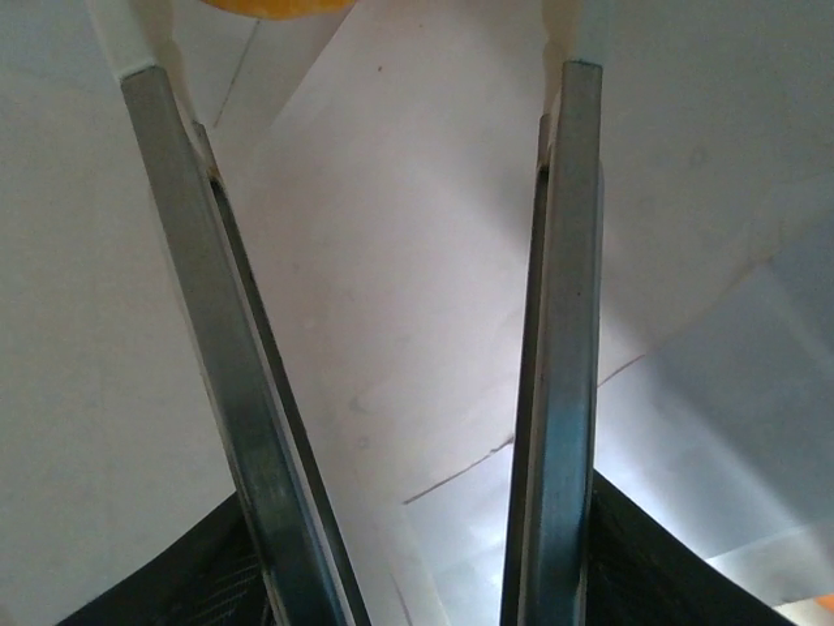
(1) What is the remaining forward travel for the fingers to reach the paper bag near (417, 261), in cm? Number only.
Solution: 12.9
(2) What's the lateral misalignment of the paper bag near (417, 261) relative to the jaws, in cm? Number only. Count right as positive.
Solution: -0.3
